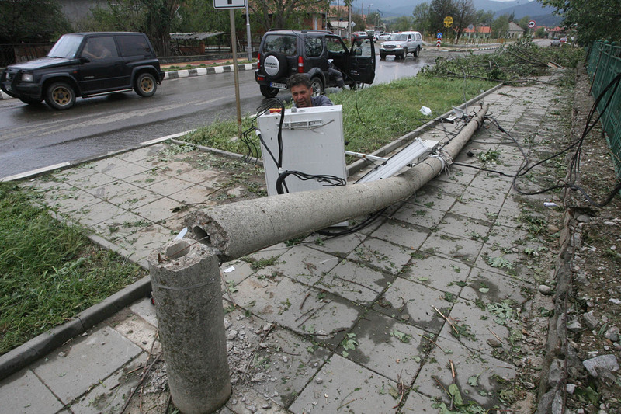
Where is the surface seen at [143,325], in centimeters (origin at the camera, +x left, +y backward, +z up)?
(131, -296, -93)

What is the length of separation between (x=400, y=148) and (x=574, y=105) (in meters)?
6.43

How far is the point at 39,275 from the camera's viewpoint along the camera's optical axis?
3.28 meters

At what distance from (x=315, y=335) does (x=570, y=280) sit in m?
2.14

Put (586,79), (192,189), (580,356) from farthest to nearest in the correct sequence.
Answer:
(586,79), (192,189), (580,356)

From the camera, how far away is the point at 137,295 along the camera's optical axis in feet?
10.6

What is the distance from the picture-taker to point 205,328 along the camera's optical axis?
2.00m

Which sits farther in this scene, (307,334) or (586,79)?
(586,79)

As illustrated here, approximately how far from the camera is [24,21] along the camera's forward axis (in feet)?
63.4

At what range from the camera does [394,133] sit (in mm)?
7742

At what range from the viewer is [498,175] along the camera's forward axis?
5953 mm

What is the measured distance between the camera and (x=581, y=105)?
31.6ft

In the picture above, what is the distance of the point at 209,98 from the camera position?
12.6 m

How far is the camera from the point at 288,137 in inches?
151

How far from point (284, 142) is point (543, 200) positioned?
3629 millimetres

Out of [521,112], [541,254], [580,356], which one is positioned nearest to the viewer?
[580,356]

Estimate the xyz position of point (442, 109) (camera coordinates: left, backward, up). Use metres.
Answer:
(-3.46, -9.88, 2.54)

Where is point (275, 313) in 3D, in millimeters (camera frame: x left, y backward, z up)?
(279, -3045, -857)

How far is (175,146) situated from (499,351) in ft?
20.2

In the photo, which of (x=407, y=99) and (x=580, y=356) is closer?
(x=580, y=356)

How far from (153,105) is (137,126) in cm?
278

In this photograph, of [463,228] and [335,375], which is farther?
[463,228]

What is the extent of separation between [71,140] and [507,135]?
29.7 ft
